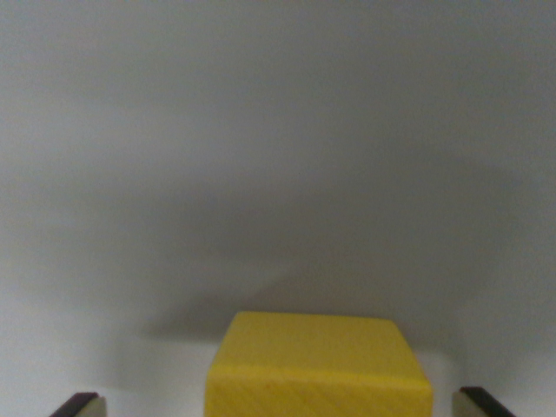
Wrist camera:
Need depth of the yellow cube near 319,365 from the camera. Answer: 0.11 meters
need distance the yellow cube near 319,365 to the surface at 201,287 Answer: 0.05 meters
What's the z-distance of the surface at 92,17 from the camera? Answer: 0.14 meters
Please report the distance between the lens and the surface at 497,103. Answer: 0.13 meters
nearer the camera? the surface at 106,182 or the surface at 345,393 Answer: the surface at 345,393
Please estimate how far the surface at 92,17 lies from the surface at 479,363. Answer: 0.13 meters
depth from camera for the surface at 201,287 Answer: 0.14 meters
